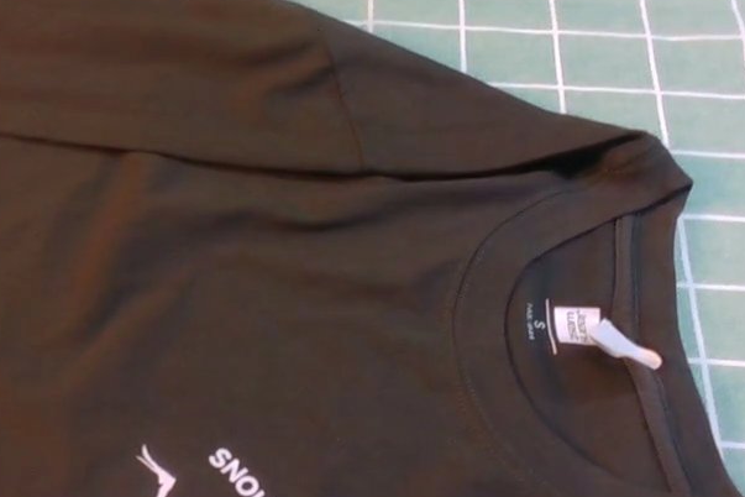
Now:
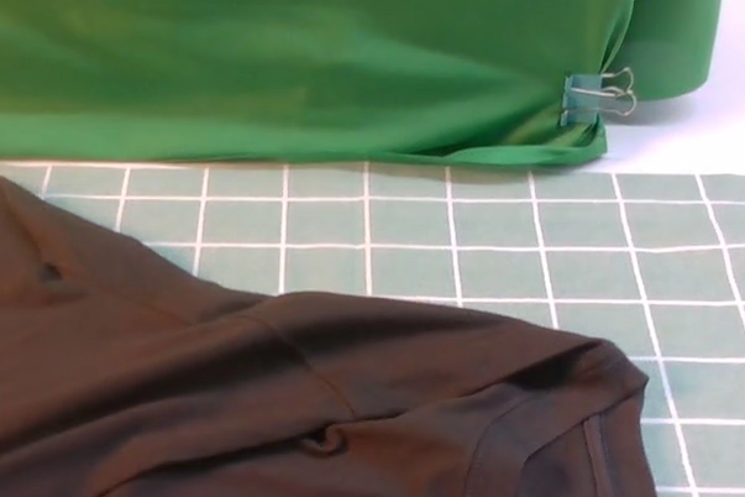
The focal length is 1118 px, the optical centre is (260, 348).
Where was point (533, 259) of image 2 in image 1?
[544, 42]
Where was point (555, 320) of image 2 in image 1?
[564, 108]
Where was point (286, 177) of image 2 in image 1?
out of view
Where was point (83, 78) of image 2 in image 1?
out of view
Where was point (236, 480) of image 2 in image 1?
[224, 261]
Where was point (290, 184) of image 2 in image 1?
out of view
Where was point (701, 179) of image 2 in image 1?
out of view
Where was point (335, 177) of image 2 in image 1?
out of view
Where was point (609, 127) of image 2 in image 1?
out of view
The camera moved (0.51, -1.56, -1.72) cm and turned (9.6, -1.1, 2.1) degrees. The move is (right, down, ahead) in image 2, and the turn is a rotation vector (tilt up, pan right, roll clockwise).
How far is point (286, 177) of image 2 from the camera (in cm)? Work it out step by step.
Same point in image 1: out of view, so can't triangulate
Depth by eye ~ 67.5 cm
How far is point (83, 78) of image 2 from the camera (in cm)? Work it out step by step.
Same point in image 1: out of view, so can't triangulate
Depth by eye ~ 67.9 cm
